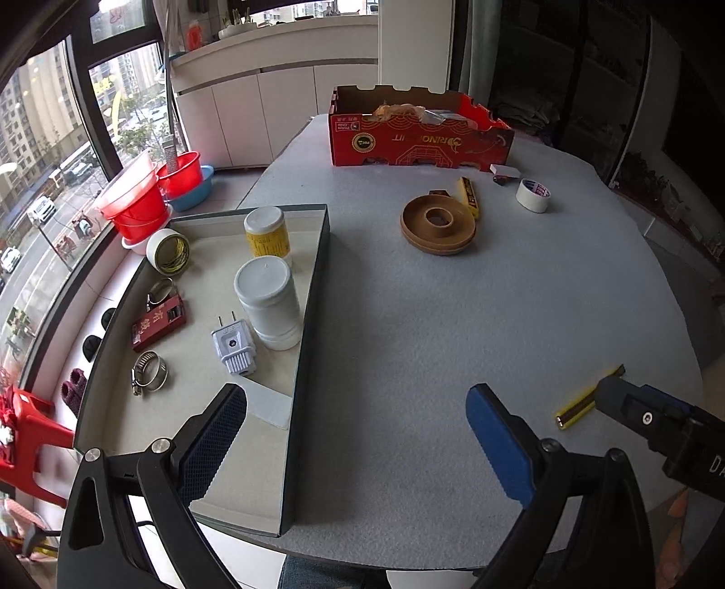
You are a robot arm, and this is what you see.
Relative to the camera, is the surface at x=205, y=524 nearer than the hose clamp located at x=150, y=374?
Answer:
Yes
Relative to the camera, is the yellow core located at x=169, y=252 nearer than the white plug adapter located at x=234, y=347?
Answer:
No
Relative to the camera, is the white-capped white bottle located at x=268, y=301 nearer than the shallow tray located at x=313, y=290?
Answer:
Yes
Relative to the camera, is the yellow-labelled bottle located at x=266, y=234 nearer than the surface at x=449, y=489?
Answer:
No
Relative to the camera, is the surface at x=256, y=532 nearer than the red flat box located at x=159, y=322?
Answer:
Yes
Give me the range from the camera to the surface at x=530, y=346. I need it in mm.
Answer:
Depth: 217 millimeters.
